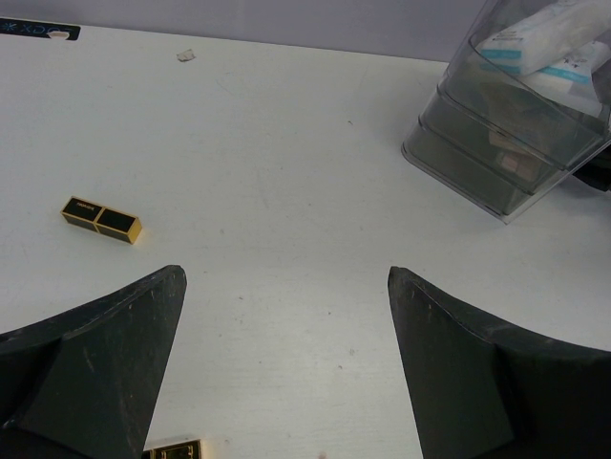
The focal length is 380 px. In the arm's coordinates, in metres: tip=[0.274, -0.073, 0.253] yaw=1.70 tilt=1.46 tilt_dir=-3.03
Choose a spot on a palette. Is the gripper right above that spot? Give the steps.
Palette: pixel (511, 165)
Going straight down, the gripper lands at: (242, 388)
Offset right in the image ≈ 0.291 m
Offset up in the image ≈ 0.245 m
Image right, in the arm's axes = (cos(yaw), sin(yaw)) = (cos(1.70), sin(1.70)) = (-0.129, 0.992)
Image up, in the arm's axes = (-sin(yaw), cos(yaw)) = (-0.992, -0.129)
Move = offset right × image right + offset up × image up = 0.291 × (-0.129, 0.992) + 0.245 × (-0.992, -0.129) = (-0.281, 0.257) m
Goal = tip + move = (0.274, -0.073) + (-0.281, 0.257) = (-0.007, 0.184) m
Distance to move = √((-0.281)² + 0.257²) = 0.381 m
Lined up (within 0.02 m)? 0.381 ≥ 0.02, so no
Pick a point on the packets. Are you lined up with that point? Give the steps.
Packets: pixel (543, 44)
Going straight down, the gripper lands at: (242, 388)
Offset right in the image ≈ 0.289 m
Offset up in the image ≈ 0.335 m
Image right, in the arm's axes = (cos(yaw), sin(yaw)) = (cos(1.70), sin(1.70)) = (-0.129, 0.992)
Image up, in the arm's axes = (-sin(yaw), cos(yaw)) = (-0.992, -0.129)
Move = offset right × image right + offset up × image up = 0.289 × (-0.129, 0.992) + 0.335 × (-0.992, -0.129) = (-0.370, 0.243) m
Goal = tip + move = (0.274, -0.073) + (-0.370, 0.243) = (-0.096, 0.170) m
Distance to move = √((-0.370)² + 0.243²) = 0.443 m
Lined up (within 0.02 m)? 0.443 ≥ 0.02, so no
